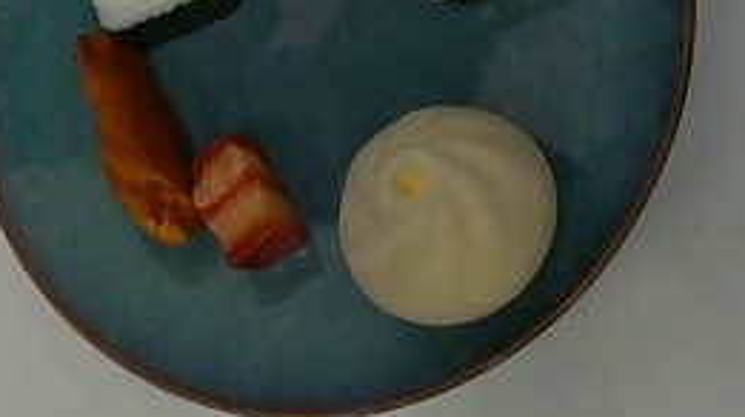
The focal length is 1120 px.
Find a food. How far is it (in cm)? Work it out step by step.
Position in the image: (449, 189)
Edges: (448, 107), (448, 324)
Size in pixels = 324 - 107 = 217 px
True size ≈ 5.6 cm
Distance from the camera = focal length · true size / size in pixels = 1120 · 5.6 / 217 = 28.9 cm
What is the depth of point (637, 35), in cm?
29.0
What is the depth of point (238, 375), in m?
0.33
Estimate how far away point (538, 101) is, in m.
0.30
